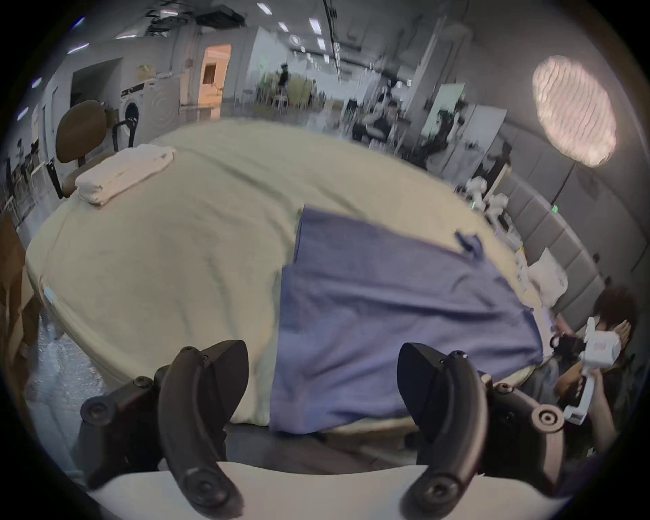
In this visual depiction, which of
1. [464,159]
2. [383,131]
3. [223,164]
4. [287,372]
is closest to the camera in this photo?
[287,372]

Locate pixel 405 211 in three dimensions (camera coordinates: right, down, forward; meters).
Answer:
(0.211, -0.132, 0.472)

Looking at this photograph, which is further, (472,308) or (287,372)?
(472,308)

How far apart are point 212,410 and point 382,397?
0.530 feet

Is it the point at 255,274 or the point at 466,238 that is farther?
the point at 466,238

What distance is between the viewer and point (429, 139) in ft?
7.172

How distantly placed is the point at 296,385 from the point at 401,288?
0.192m

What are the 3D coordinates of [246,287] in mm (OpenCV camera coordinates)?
(-90, 31, 208)

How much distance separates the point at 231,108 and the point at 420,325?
6112 millimetres

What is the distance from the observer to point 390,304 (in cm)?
23.7

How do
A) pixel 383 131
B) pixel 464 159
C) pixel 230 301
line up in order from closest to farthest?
pixel 230 301 → pixel 464 159 → pixel 383 131

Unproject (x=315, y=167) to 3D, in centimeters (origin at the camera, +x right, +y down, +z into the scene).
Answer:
(-2.9, -26.0, 49.2)

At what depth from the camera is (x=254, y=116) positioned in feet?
10.605

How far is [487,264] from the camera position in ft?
1.480

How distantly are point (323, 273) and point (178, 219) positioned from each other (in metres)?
0.238

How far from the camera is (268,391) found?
0.472ft

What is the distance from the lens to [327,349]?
0.591 feet

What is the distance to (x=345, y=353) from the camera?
0.594 ft

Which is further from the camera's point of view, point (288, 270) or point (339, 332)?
point (288, 270)

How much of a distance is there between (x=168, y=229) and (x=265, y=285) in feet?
0.582

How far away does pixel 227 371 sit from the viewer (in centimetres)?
7.6

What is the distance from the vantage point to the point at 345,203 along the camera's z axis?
393 mm
